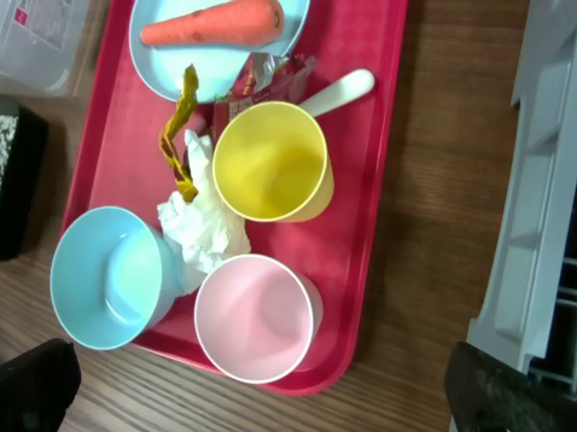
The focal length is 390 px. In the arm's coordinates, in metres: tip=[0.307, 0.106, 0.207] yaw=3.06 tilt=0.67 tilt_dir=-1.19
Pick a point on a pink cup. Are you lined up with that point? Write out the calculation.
Pink cup: pixel (257, 305)
Going straight down, the gripper lands at: (351, 307)
Error right in the image ≈ -0.071 m
Error up in the image ≈ -0.001 m
Image right, in the arm's axes = (cos(yaw), sin(yaw)) = (cos(3.06), sin(3.06)) = (-0.997, 0.082)
Image up, in the arm's axes = (-sin(yaw), cos(yaw)) = (-0.082, -0.997)
Move = error right × image right + error up × image up = -0.071 × (-0.997, 0.082) + (-0.001) × (-0.082, -0.997) = (0.071, -0.005) m
Target = tip + move = (0.307, 0.106) + (0.071, -0.005) = (0.378, 0.101) m
Distance to move = √(0.071² + (-0.005)²) = 0.071 m
Lined up (within 0.02 m)? 0.071 ≥ 0.02, so no
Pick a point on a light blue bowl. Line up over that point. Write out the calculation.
Light blue bowl: pixel (112, 270)
Going straight down, the gripper lands at: (351, 307)
Error right in the image ≈ -0.226 m
Error up in the image ≈ 0.027 m
Image right, in the arm's axes = (cos(yaw), sin(yaw)) = (cos(3.06), sin(3.06)) = (-0.997, 0.082)
Image up, in the arm's axes = (-sin(yaw), cos(yaw)) = (-0.082, -0.997)
Move = error right × image right + error up × image up = -0.226 × (-0.997, 0.082) + 0.027 × (-0.082, -0.997) = (0.223, -0.045) m
Target = tip + move = (0.307, 0.106) + (0.223, -0.045) = (0.530, 0.061) m
Distance to move = √(0.223² + (-0.045)²) = 0.227 m
Lined up already (within 0.02 m)? 0.227 ≥ 0.02, so no
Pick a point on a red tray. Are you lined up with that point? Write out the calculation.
Red tray: pixel (354, 28)
Going straight down, the gripper lands at: (351, 307)
Error right in the image ≈ 0.010 m
Error up in the image ≈ 0.227 m
Image right, in the arm's axes = (cos(yaw), sin(yaw)) = (cos(3.06), sin(3.06)) = (-0.997, 0.082)
Image up, in the arm's axes = (-sin(yaw), cos(yaw)) = (-0.082, -0.997)
Move = error right × image right + error up × image up = 0.010 × (-0.997, 0.082) + 0.227 × (-0.082, -0.997) = (-0.029, -0.225) m
Target = tip + move = (0.307, 0.106) + (-0.029, -0.225) = (0.278, -0.119) m
Distance to move = √((-0.029)² + (-0.225)²) = 0.227 m
Lined up (within 0.02 m)? 0.227 ≥ 0.02, so no
